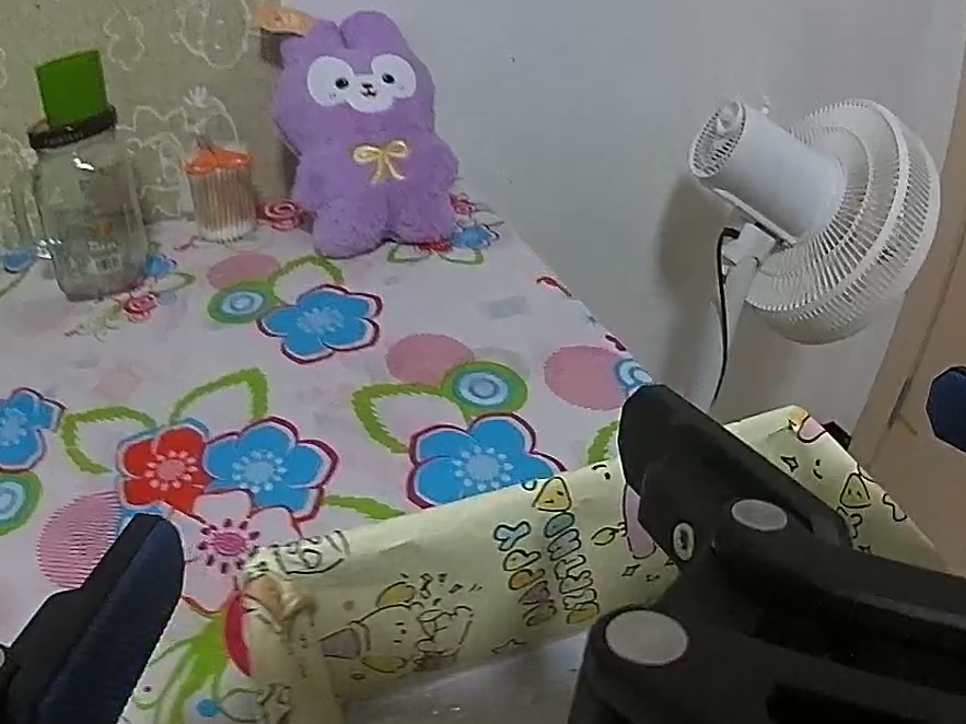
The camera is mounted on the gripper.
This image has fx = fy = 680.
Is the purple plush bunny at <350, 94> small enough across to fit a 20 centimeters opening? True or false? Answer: True.
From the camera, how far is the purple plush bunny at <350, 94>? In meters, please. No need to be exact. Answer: 0.51
